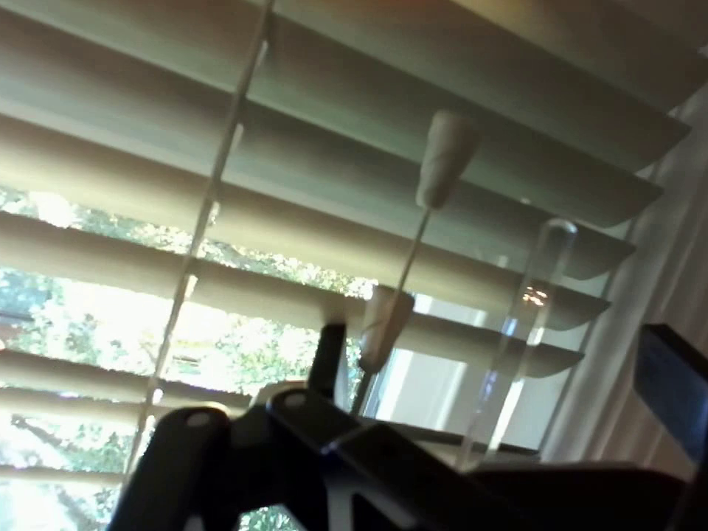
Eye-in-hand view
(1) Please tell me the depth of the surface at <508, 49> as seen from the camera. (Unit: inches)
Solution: It's about 6 in away.
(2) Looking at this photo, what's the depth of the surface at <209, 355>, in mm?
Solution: About 148 mm from the camera.
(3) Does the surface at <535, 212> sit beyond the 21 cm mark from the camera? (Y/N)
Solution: N
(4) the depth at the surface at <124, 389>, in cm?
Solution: Roughly 14 cm.
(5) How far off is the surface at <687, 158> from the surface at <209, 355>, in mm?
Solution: About 157 mm, straight-line.
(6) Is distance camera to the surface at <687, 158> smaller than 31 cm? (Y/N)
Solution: Y
